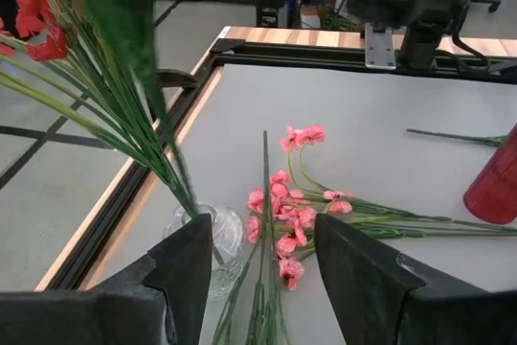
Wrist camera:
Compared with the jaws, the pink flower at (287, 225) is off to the right.
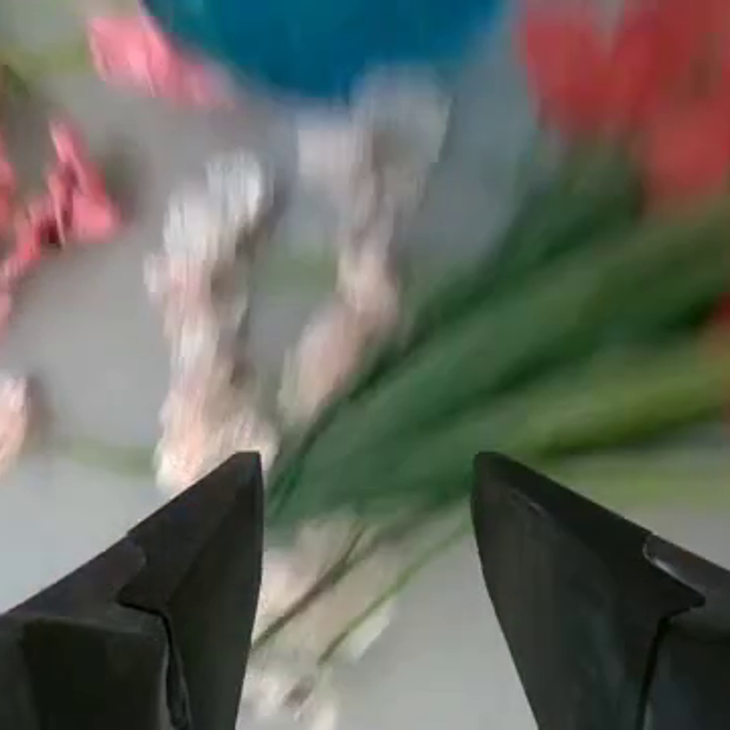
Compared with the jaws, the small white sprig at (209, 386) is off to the left.
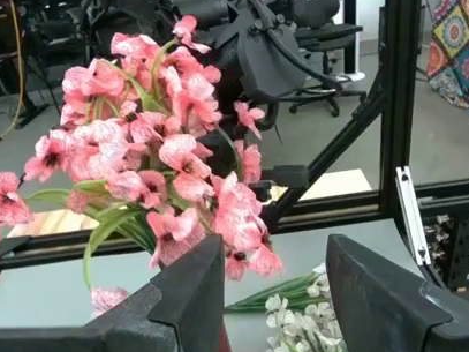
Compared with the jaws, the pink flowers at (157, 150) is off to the left.
